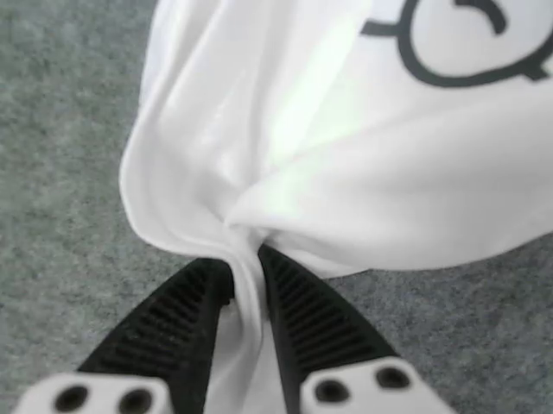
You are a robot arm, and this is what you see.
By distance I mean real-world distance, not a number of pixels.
* **point (543, 304) to point (174, 241) dist:** 4.6in
* **distance between point (311, 295) and point (108, 50):** 3.2in
* **point (108, 50) z distance from camera:** 3.9in
* **range offset point (543, 304) behind point (367, 78):** 0.9in
* **point (218, 260) distance from lens:** 4.5in
* **estimated depth of point (174, 241):** 4.5in
* **est. distance point (218, 260) to point (367, 78):** 2.6in
